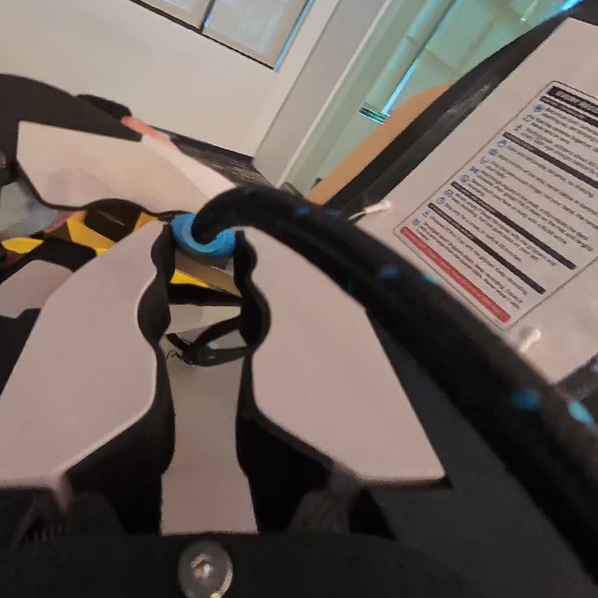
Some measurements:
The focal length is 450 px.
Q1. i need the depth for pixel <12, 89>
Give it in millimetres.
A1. around 125 millimetres

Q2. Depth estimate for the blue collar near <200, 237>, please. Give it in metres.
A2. around 0.119 metres

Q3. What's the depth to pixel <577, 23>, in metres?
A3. around 0.415 metres

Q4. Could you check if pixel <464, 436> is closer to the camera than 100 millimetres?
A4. yes

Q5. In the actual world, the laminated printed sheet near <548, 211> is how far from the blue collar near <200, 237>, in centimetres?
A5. around 35.3 centimetres

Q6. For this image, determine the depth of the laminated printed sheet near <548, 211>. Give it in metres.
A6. around 0.394 metres

